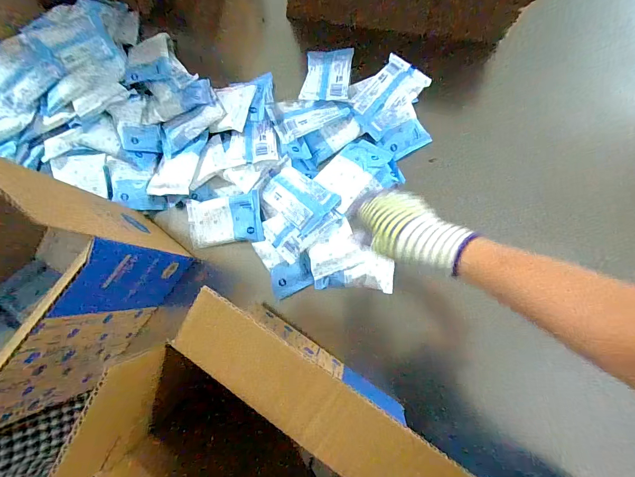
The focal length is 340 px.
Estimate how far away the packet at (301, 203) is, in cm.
54.7
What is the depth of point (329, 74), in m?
0.594
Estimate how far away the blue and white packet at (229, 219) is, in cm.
56.4
